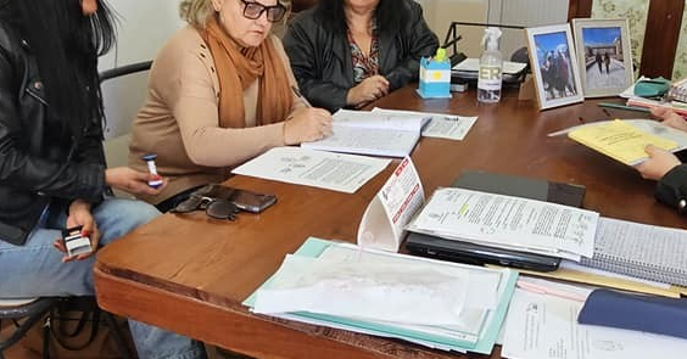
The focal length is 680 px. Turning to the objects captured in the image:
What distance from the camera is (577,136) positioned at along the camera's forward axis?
1435 mm

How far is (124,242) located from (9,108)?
545 mm

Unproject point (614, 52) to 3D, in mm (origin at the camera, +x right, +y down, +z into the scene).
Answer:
(847, -396, 2069)

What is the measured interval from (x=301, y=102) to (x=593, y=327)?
1.29 metres

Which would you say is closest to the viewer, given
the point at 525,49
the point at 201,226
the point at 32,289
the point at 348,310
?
the point at 348,310

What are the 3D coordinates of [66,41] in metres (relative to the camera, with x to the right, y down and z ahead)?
(-0.58, -0.29, 1.52)

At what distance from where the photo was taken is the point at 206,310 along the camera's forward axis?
3.12 ft

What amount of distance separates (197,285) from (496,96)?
1.28 meters

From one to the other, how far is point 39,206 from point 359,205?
777 mm

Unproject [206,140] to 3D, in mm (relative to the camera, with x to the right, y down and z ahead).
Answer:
(-305, -88, 1580)

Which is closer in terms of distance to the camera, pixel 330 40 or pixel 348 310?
pixel 348 310

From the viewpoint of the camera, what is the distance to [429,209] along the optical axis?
110 centimetres

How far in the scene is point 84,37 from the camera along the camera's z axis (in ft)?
5.15

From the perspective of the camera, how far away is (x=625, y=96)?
2.01 meters

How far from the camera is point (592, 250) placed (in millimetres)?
980

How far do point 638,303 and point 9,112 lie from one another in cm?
125

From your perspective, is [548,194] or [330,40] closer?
[548,194]

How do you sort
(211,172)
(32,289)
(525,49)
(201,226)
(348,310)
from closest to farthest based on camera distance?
(348,310) < (201,226) < (32,289) < (211,172) < (525,49)

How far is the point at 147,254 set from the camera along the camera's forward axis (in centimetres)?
105

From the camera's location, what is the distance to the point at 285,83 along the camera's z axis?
1.90 meters

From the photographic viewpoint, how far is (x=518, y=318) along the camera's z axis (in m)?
0.86

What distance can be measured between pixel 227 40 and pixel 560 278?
43.3 inches
